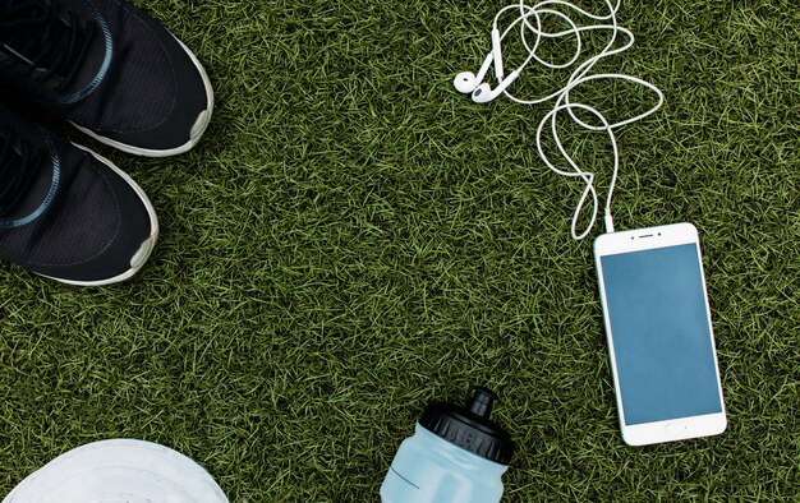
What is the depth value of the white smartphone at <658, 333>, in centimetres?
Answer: Maybe 63.2 cm.
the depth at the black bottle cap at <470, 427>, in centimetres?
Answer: About 58.6 cm from the camera.
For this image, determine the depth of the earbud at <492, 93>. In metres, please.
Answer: Close to 0.636 m.
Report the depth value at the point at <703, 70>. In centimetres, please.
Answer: Looks like 65.1 cm.
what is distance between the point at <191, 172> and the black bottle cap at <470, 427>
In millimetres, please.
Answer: Looks like 271 mm.
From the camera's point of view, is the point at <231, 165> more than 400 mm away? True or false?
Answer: True
